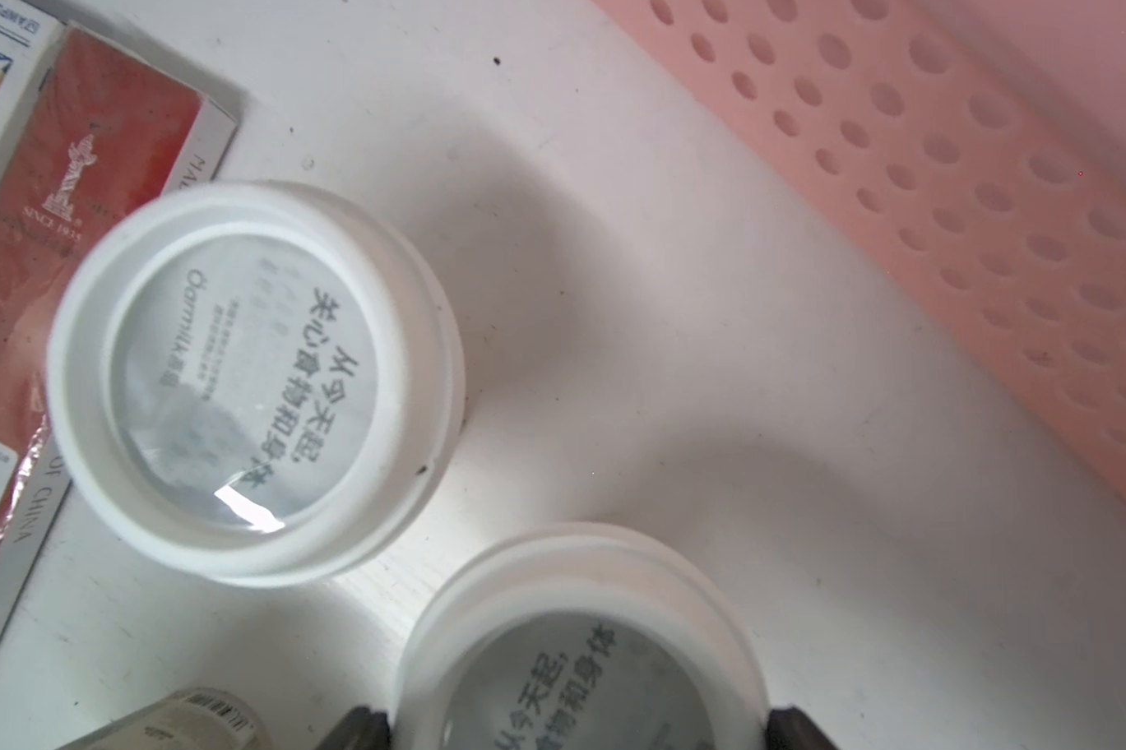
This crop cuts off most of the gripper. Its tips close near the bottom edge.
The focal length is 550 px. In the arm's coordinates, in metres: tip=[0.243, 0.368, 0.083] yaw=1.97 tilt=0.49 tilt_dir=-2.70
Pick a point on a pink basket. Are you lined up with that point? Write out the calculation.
Pink basket: pixel (1068, 290)
Spot straight below the gripper: (568, 730)
Error right in the picture ≈ 0.107 m
Error up in the picture ≈ 0.079 m
Picture right, in the arm's axes = (cos(yaw), sin(yaw)) = (cos(1.97), sin(1.97)) = (-0.389, 0.921)
Picture up, in the arm's axes = (-sin(yaw), cos(yaw)) = (-0.921, -0.389)
Move = error right × picture right + error up × picture up = 0.107 × (-0.389, 0.921) + 0.079 × (-0.921, -0.389) = (-0.114, 0.068) m
Goal = tip + move = (0.243, 0.368) + (-0.114, 0.068) = (0.129, 0.436) m
Length of the move = √((-0.114)² + 0.068²) = 0.133 m
Lined up (within 0.02 m)? 0.133 ≥ 0.02, so no
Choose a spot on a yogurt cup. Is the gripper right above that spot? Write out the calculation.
Yogurt cup: pixel (257, 386)
Spot straight below the gripper: (568, 730)
Error right in the picture ≈ -0.059 m
Error up in the picture ≈ 0.056 m
Picture right, in the arm's axes = (cos(yaw), sin(yaw)) = (cos(1.97), sin(1.97)) = (-0.389, 0.921)
Picture up, in the arm's axes = (-sin(yaw), cos(yaw)) = (-0.921, -0.389)
Move = error right × picture right + error up × picture up = -0.059 × (-0.389, 0.921) + 0.056 × (-0.921, -0.389) = (-0.029, -0.076) m
Goal = tip + move = (0.243, 0.368) + (-0.029, -0.076) = (0.214, 0.292) m
Length of the move = √((-0.029)² + (-0.076)²) = 0.081 m
Lined up (within 0.02 m)? 0.081 ≥ 0.02, so no
